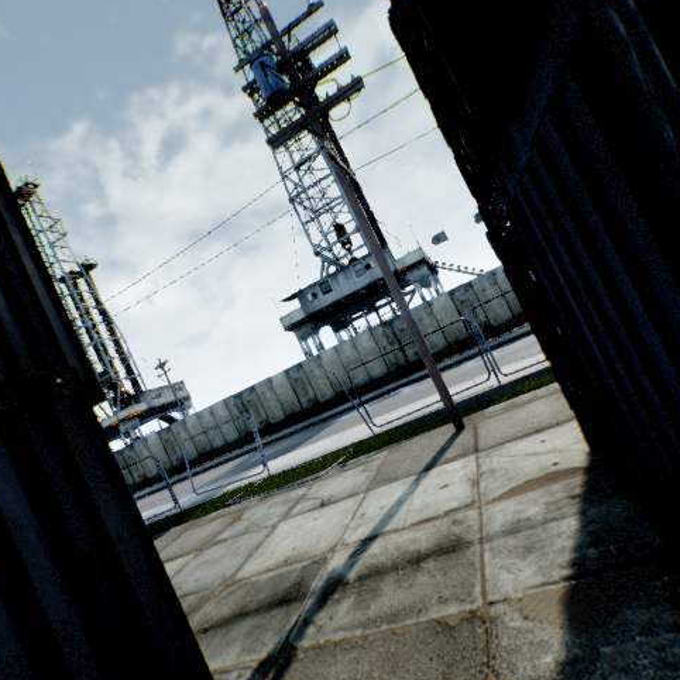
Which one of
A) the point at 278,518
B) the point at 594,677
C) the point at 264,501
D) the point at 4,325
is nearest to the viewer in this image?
the point at 594,677

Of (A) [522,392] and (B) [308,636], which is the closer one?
(B) [308,636]

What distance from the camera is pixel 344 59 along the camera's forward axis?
9.67 m

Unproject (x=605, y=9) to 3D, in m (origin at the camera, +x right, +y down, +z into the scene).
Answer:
(0.58, -0.72, 1.04)

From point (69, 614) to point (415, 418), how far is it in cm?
1113

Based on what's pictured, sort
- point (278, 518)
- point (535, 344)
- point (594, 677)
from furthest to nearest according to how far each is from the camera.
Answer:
point (535, 344), point (278, 518), point (594, 677)

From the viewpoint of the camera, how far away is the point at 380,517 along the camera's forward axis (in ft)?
21.6

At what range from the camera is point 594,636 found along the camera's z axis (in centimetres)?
292

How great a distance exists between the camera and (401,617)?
13.1ft

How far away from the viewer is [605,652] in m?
2.77

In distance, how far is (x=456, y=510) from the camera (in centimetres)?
569

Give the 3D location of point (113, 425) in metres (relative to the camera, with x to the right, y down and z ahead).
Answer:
(-22.22, 8.43, 43.08)

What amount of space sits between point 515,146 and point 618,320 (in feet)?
3.38

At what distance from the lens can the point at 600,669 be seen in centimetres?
267

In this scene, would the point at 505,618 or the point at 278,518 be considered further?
the point at 278,518

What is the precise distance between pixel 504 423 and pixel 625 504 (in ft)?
13.9

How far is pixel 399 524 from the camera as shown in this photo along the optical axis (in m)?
6.02

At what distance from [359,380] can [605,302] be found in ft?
82.6

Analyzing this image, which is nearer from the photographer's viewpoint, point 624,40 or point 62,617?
point 624,40

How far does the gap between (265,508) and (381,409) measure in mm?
9570

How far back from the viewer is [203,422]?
30.3m

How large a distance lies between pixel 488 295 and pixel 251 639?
22.8 m

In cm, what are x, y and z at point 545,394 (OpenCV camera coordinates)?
(412, 111, 923)
